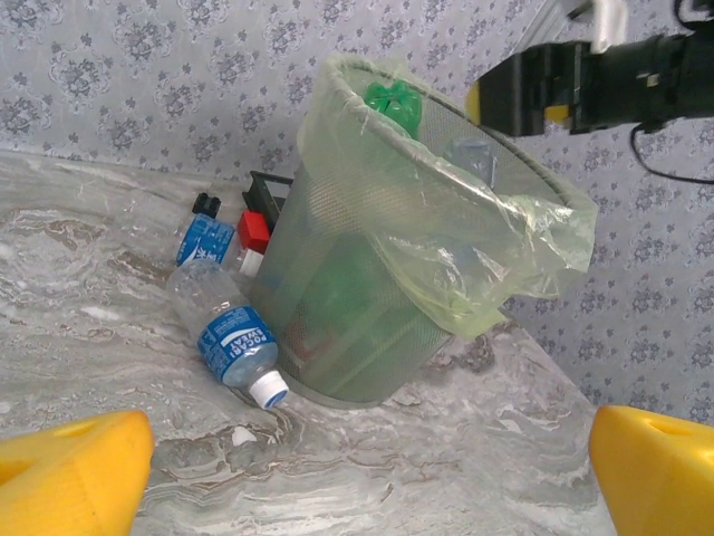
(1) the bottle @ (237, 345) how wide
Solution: roughly 61 millimetres
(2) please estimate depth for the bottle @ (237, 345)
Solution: roughly 393 millimetres
